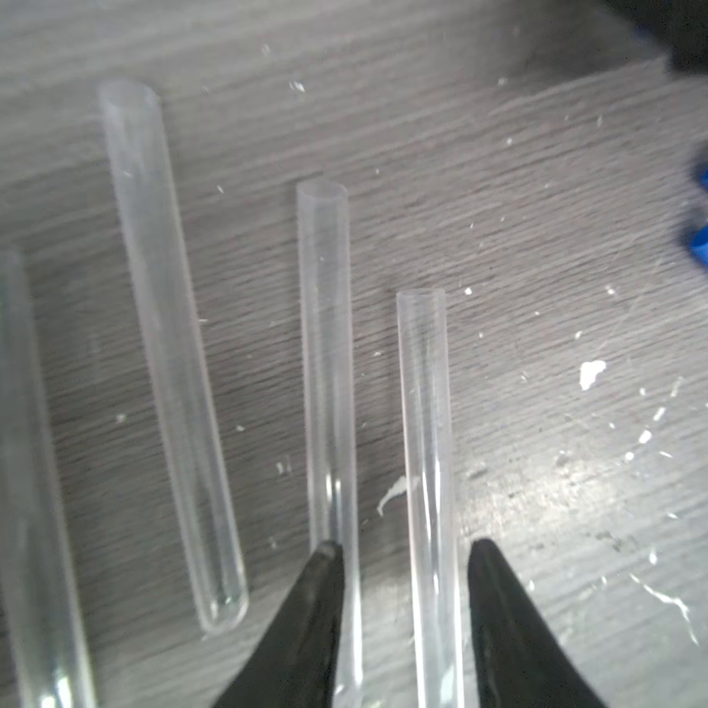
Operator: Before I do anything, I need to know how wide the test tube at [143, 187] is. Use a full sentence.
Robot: The test tube at [143, 187] has a width of 1.7 centimeters.
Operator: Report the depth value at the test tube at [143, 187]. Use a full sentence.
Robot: Seen from the camera, the test tube at [143, 187] lies at a depth of 12.3 centimeters.
